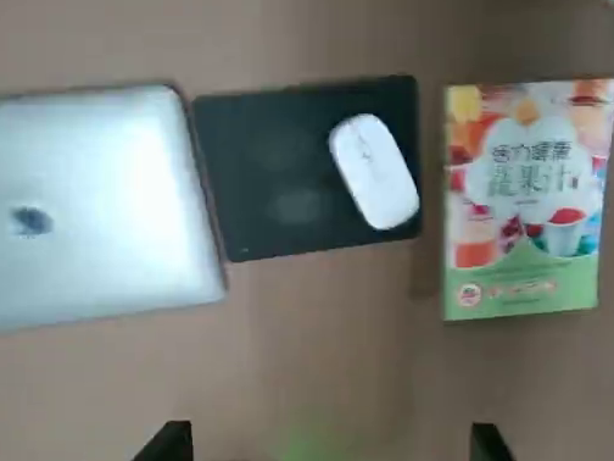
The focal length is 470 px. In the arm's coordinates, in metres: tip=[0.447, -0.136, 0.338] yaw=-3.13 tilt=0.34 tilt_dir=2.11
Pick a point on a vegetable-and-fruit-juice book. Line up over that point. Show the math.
Vegetable-and-fruit-juice book: pixel (526, 156)
Going straight down, the gripper lands at: (296, 187)
Offset right in the picture ≈ 0.233 m
Offset up in the picture ≈ 0.024 m
Picture right, in the arm's axes = (cos(yaw), sin(yaw)) = (cos(-3.13), sin(-3.13)) = (-1.000, -0.012)
Picture up, in the arm's axes = (-sin(yaw), cos(yaw)) = (0.012, -1.000)
Move = offset right × picture right + offset up × picture up = 0.233 × (-1.000, -0.012) + 0.024 × (0.012, -1.000) = (-0.233, -0.027) m
New position = tip + move = (0.447, -0.136) + (-0.233, -0.027) = (0.214, -0.163) m
Length of the move = √((-0.233)² + (-0.027)²) = 0.235 m
Lined up before moving (within 0.02 m)? 0.235 ≥ 0.02, so no
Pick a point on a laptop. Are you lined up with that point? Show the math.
Laptop: pixel (91, 227)
Going straight down, the gripper lands at: (296, 187)
Offset right in the picture ≈ -0.193 m
Offset up in the picture ≈ -0.028 m
Picture right, in the arm's axes = (cos(yaw), sin(yaw)) = (cos(-3.13), sin(-3.13)) = (-1.000, -0.012)
Picture up, in the arm's axes = (-sin(yaw), cos(yaw)) = (0.012, -1.000)
Move = offset right × picture right + offset up × picture up = -0.193 × (-1.000, -0.012) + (-0.028) × (0.012, -1.000) = (0.193, 0.030) m
New position = tip + move = (0.447, -0.136) + (0.193, 0.030) = (0.640, -0.106) m
Length of the move = √(0.193² + 0.030²) = 0.195 m
Lined up (within 0.02 m)? 0.195 ≥ 0.02, so no
